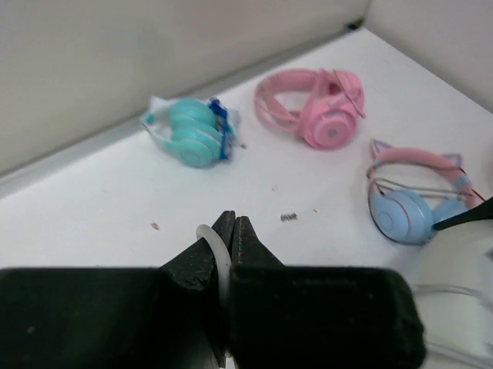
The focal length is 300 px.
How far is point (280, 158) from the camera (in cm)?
58.0
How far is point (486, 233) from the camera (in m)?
0.22
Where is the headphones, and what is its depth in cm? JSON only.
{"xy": [326, 122], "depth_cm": 53.0}
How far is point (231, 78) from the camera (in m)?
0.70
